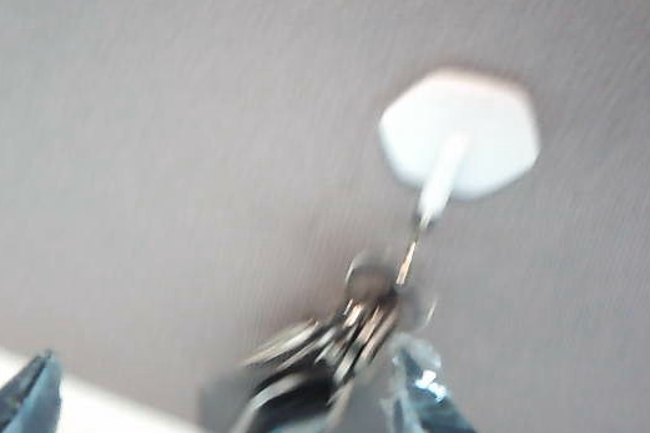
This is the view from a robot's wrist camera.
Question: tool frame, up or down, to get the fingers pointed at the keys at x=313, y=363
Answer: down

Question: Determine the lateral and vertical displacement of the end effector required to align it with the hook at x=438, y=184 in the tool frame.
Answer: right: 4.3 cm; up: 0.7 cm

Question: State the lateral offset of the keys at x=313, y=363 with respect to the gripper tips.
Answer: right: 1.8 cm

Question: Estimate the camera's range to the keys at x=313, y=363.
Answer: 17.3 cm

